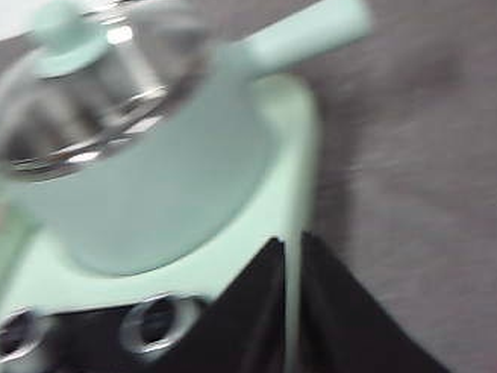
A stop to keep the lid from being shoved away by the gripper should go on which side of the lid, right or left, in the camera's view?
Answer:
left
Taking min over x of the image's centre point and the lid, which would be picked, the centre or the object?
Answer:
the object
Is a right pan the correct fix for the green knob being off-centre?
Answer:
no
